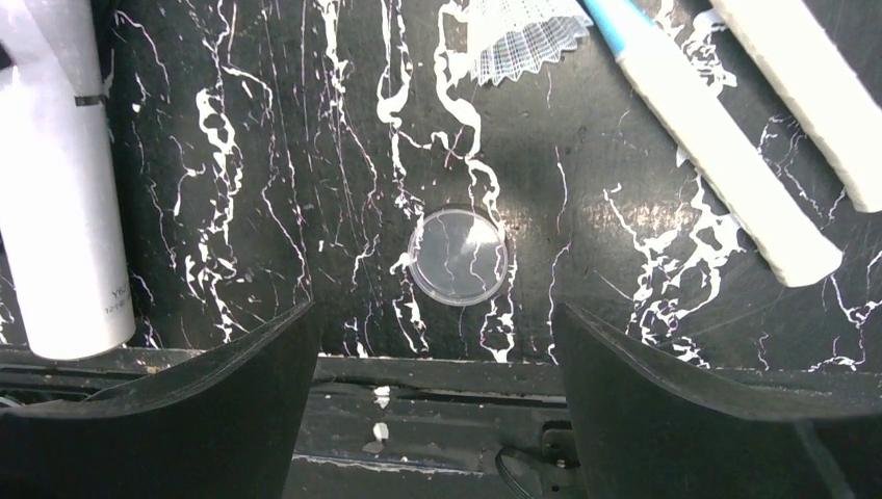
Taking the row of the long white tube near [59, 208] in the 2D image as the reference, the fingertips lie below it.
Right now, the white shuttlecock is 6.9 inches from the gripper tips.
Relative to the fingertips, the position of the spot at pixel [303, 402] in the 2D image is lower.
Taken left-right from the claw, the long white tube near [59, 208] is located 9.9 inches left.
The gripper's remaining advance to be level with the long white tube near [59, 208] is 5.2 inches.
